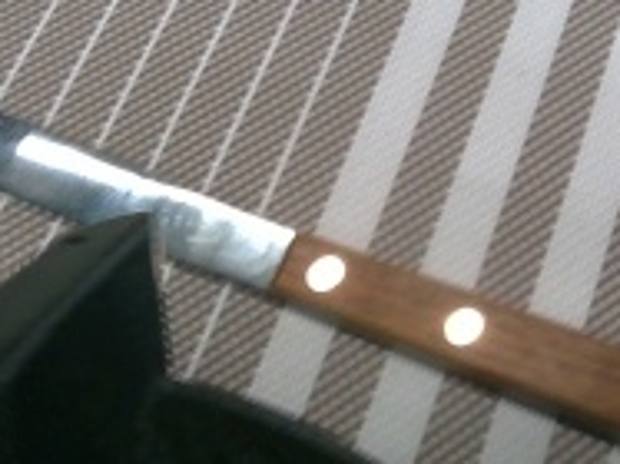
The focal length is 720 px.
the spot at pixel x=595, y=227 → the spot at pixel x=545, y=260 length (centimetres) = 1.2
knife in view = Y
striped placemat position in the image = x=538, y=54
